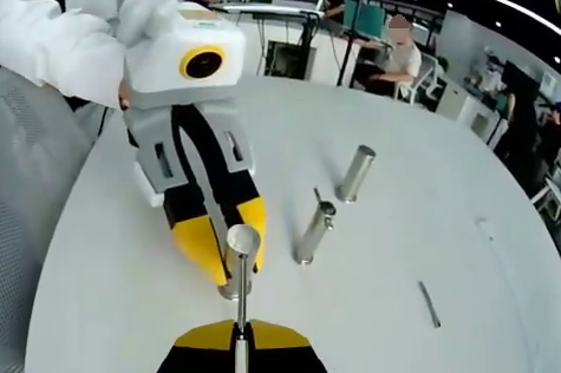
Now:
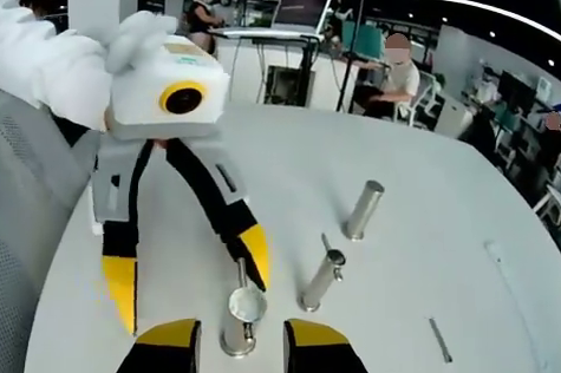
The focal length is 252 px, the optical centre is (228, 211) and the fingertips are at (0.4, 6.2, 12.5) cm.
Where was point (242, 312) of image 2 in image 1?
[238, 244]
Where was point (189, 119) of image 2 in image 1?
[209, 83]
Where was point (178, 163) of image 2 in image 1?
[190, 129]
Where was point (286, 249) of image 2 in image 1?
[282, 204]
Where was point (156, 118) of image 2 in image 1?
[177, 84]
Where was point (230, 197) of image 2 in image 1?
[235, 166]
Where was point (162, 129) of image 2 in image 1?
[182, 94]
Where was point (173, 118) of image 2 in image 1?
[193, 83]
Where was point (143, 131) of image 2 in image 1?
[164, 98]
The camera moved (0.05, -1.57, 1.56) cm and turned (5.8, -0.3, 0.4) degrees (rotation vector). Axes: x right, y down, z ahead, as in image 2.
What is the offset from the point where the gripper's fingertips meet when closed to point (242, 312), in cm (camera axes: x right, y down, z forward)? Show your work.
Same point in image 1: (238, 244)
Lens distortion: too large to triangulate
Depth by eye ≈ 11.4 cm
Right of the camera ≈ 0.7 cm
Down from the camera ≈ 4.9 cm
Offset = (right, down, depth) − fingertips = (0.7, 4.9, 11.4) − (0.4, 6.2, 12.5) = (0.3, -1.3, -1.1) cm
Between the fingers? maybe
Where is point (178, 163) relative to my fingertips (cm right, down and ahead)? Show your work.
Same point in image 1: (190, 129)
Lens distortion: too large to triangulate
Depth by eye ≈ 19.4 cm
Right of the camera = (x − centre x) × depth / focal length = (178 − 228) × 19.4 / 252 = -3.8 cm
Down from the camera = (y − centre y) × depth / focal length = (163 − 211) × 19.4 / 252 = -3.7 cm
Offset = (right, down, depth) − fingertips = (-3.8, -3.7, 19.4) − (0.4, 6.2, 12.5) = (-4.2, -9.9, 6.9) cm
Between the fingers? no
